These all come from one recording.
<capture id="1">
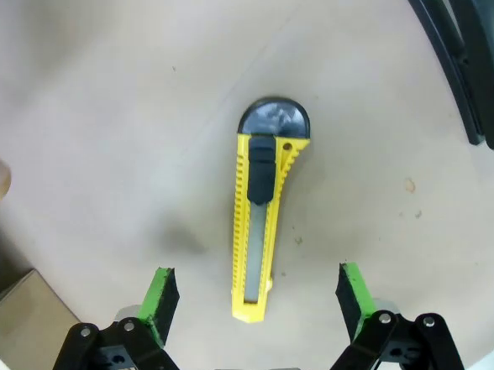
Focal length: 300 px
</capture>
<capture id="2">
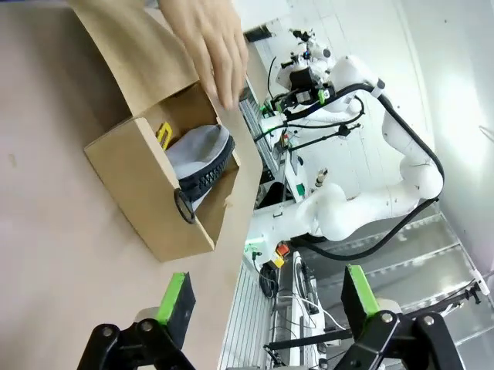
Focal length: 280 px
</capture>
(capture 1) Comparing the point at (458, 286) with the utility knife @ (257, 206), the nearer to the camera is the utility knife @ (257, 206).
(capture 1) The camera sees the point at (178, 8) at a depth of 14 centimeters.
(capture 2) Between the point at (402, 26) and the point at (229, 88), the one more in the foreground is the point at (229, 88).
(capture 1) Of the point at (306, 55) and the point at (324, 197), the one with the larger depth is the point at (324, 197).
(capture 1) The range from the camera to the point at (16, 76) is 15 centimeters.
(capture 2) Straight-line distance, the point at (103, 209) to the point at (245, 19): 202 centimeters.
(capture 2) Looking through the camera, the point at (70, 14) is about 29 centimeters away.
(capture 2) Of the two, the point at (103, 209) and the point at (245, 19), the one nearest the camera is the point at (103, 209).
